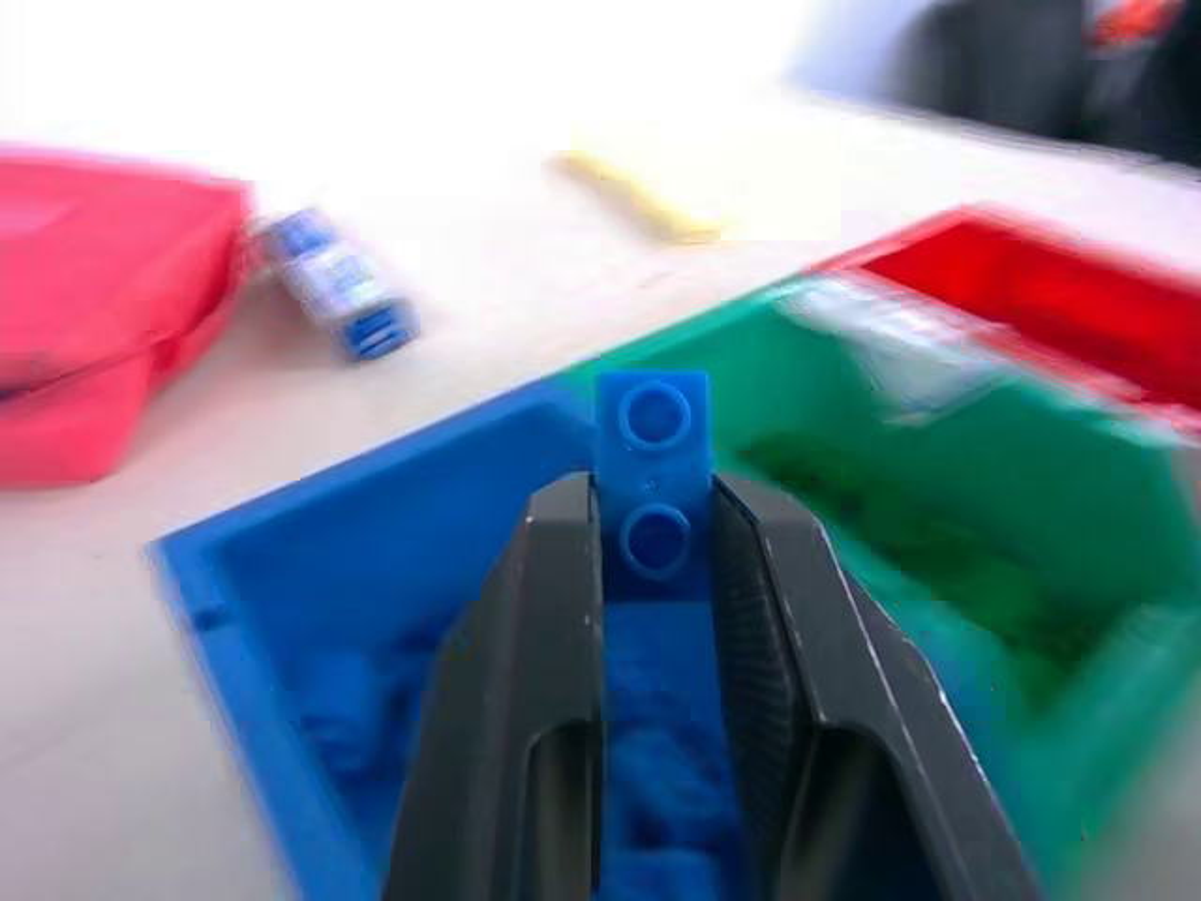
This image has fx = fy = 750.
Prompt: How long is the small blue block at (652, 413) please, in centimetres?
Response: ~2.8 cm

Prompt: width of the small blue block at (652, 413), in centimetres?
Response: ~1.4 cm

